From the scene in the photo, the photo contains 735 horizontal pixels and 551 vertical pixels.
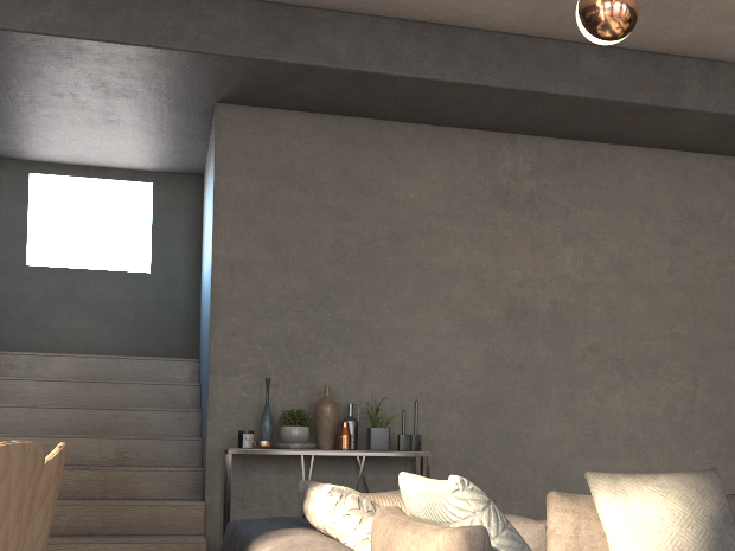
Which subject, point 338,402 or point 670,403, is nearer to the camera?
point 338,402

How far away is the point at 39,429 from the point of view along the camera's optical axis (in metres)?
6.44

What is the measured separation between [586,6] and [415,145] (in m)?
3.11

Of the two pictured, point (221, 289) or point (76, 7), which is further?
point (221, 289)

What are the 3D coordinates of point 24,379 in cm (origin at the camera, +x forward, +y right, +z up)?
(674, -214, -66)

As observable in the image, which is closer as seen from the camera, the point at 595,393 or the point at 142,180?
the point at 595,393

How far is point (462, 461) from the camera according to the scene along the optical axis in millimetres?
6072

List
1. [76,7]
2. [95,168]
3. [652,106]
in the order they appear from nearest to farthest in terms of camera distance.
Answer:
[76,7] < [652,106] < [95,168]

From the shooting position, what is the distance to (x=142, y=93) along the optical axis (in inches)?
237

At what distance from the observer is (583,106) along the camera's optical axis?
19.4 ft

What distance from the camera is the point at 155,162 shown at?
7.45m

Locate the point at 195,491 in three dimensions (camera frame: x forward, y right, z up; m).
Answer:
(6.01, -0.99, -1.24)

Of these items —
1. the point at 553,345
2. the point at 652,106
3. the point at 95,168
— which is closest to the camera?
the point at 652,106

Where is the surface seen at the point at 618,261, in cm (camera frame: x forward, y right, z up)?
(646, 156, 9)

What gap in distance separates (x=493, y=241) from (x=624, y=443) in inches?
58.3

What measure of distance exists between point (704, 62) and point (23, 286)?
4.65 metres

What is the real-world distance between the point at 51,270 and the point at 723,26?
463cm

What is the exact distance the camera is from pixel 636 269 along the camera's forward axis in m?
6.48

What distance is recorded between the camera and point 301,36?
5.50 meters

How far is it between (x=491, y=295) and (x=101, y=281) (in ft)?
9.37

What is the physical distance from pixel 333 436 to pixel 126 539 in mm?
1219

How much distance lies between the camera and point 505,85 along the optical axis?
18.6 ft

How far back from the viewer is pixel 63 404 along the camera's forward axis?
22.2 ft
